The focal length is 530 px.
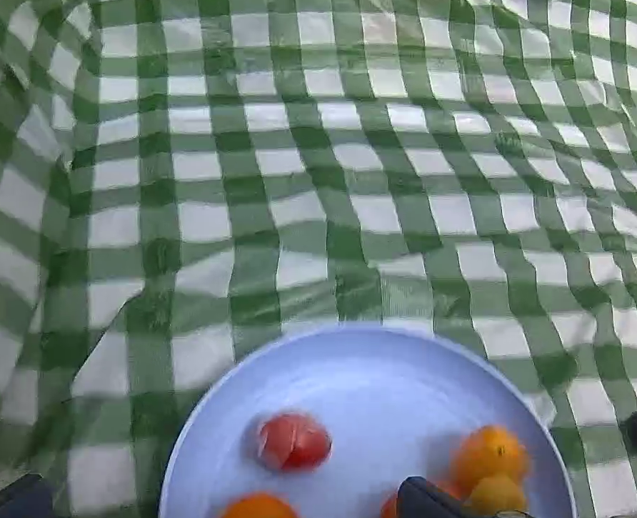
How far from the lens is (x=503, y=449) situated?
8.89 inches

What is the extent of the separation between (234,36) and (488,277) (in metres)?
0.309

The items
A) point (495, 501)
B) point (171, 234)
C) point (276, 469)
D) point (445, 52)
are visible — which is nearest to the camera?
point (495, 501)

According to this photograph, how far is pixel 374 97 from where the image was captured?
1.566 feet

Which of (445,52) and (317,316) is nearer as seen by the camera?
(317,316)

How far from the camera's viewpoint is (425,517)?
4.61 inches

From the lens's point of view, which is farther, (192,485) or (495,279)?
(495,279)

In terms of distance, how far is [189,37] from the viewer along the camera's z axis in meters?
0.455

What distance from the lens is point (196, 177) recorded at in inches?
14.59

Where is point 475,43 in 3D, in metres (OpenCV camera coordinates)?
(0.169, -0.227, 0.509)

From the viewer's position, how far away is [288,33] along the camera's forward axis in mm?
471

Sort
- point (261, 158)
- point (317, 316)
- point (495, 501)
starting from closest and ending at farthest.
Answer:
point (495, 501)
point (317, 316)
point (261, 158)

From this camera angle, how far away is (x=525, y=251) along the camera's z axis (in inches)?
14.73

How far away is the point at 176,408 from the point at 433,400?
0.440 feet

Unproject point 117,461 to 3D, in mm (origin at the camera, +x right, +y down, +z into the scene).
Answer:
(-94, 94, 224)

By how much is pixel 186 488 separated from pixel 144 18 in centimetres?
41.2

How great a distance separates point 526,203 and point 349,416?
25.2cm

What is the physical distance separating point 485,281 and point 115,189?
259 mm

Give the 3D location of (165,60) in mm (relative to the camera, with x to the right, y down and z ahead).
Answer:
(-134, -190, 458)

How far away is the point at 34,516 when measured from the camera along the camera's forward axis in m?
0.104

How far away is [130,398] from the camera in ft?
0.809

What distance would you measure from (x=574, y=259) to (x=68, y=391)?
0.360 m

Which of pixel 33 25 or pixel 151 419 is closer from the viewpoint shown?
pixel 151 419
